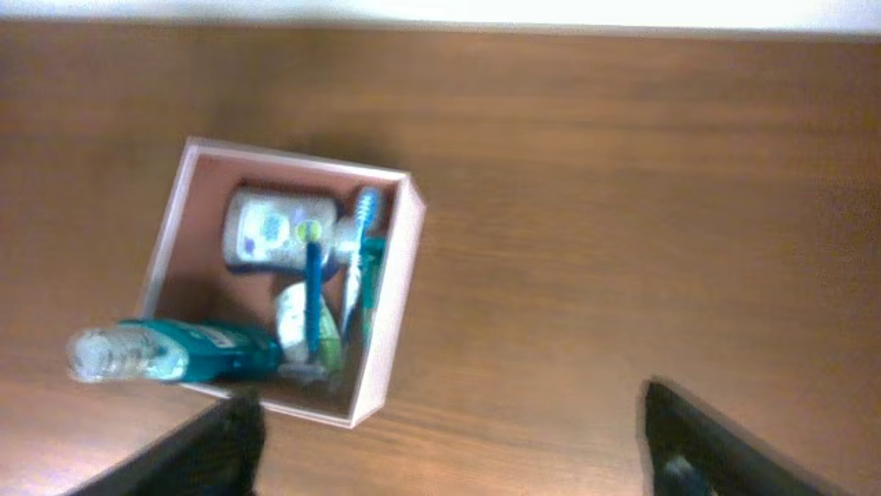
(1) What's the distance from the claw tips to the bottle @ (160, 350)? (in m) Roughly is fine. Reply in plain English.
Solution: Straight-line range from the fingertips to the bottle @ (160, 350): 0.28 m.
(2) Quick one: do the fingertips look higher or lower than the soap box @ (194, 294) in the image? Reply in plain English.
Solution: The fingertips are lower in the image.
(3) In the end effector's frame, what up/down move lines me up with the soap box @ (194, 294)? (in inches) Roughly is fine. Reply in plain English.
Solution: The up/down move of the end effector in its own frame that lines it up with the soap box @ (194, 294) is 6 in down.
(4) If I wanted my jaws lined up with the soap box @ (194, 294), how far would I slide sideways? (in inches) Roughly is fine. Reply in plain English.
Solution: Measured sideways from the fingers, the position of the soap box @ (194, 294) is 9 in to the left.
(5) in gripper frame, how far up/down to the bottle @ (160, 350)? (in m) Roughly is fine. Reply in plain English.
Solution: The up/down offset of the bottle @ (160, 350) from the tool axis, in the gripper's frame, is 0.12 m down.
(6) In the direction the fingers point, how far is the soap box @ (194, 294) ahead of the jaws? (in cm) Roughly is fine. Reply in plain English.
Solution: The remaining forward travel before the fingers are even with the soap box @ (194, 294) is 28 cm.
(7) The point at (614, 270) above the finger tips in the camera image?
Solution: Yes.
